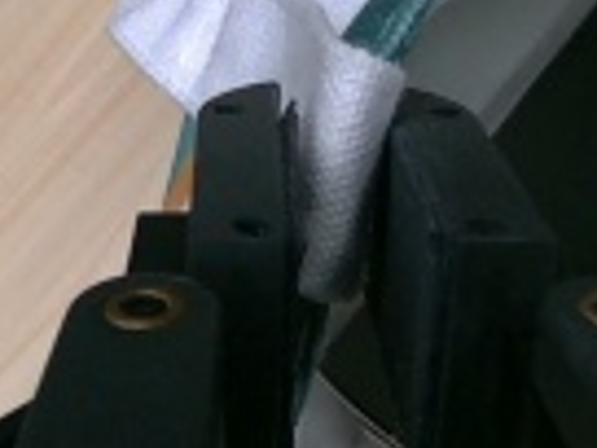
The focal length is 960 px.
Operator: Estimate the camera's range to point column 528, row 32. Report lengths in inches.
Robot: 10.6 inches
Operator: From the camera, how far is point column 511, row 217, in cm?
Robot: 8.5 centimetres
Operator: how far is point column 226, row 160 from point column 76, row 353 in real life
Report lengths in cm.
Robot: 3.4 centimetres
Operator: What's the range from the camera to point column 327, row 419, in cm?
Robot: 25.3 centimetres
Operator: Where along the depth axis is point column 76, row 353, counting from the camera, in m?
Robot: 0.071 metres
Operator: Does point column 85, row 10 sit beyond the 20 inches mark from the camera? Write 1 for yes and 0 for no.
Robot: 0
